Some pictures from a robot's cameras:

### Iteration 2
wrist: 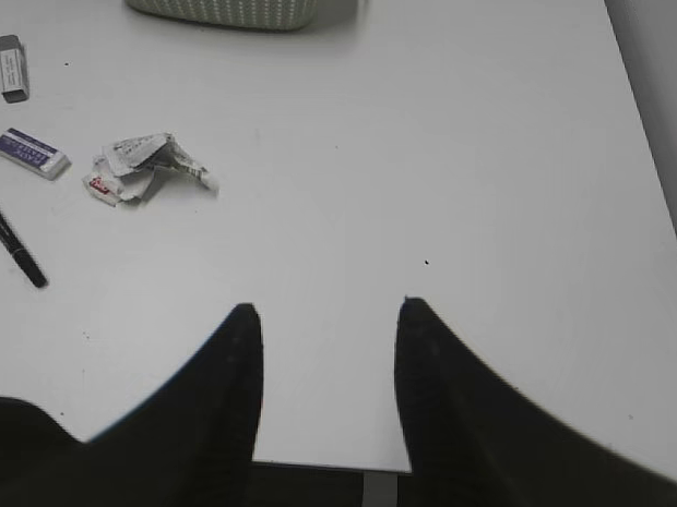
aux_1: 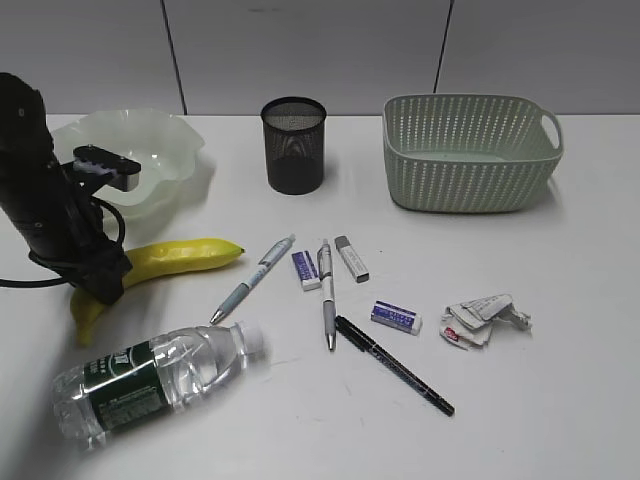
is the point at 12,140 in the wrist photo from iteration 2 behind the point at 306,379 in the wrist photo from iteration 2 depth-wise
Yes.

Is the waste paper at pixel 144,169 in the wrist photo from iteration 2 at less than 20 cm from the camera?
No.


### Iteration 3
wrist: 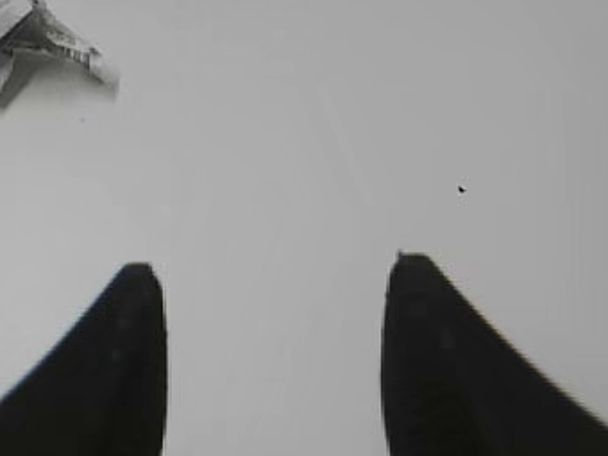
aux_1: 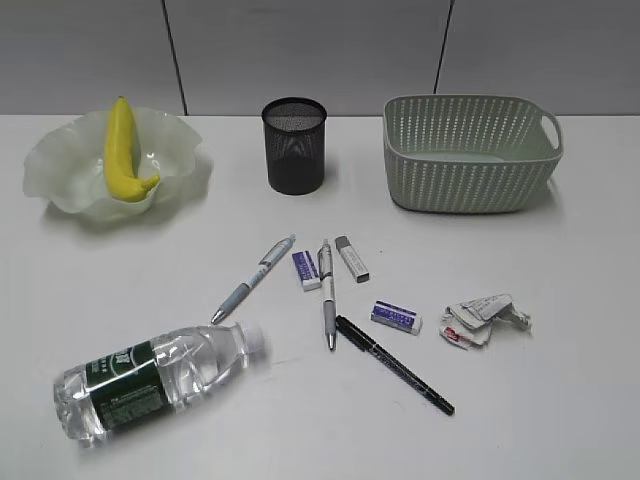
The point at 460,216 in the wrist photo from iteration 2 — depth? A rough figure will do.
39 cm.

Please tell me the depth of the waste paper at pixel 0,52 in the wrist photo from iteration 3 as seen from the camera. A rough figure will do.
36 cm.


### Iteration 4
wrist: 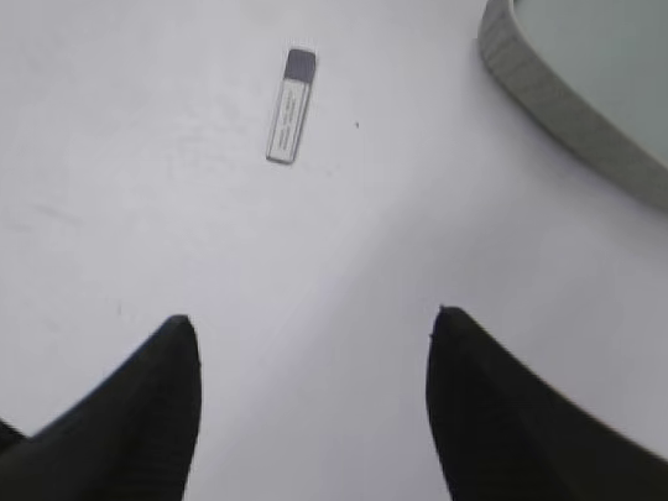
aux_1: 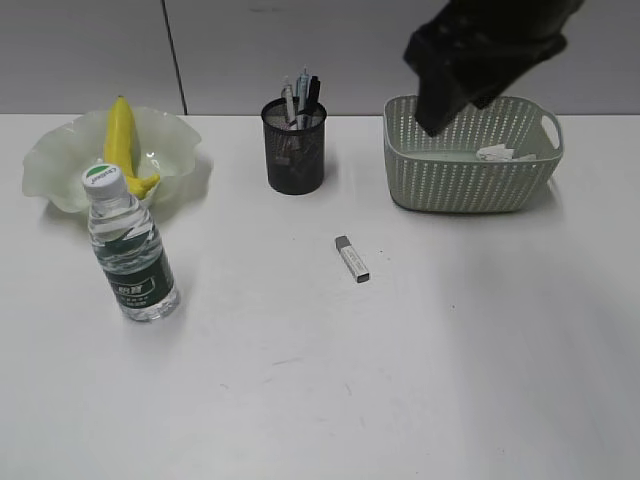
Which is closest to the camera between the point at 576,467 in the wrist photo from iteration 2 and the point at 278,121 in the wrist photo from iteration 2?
The point at 576,467 in the wrist photo from iteration 2.

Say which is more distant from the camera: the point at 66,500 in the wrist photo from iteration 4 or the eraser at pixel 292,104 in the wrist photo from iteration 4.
The eraser at pixel 292,104 in the wrist photo from iteration 4.

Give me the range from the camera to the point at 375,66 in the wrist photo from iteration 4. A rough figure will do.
34 cm.

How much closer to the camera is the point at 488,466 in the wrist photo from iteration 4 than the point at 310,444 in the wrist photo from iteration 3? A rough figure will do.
23 cm.

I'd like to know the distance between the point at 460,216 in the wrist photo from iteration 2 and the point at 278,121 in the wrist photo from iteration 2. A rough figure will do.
16 cm.

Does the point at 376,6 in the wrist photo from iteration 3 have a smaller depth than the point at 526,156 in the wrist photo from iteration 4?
No.

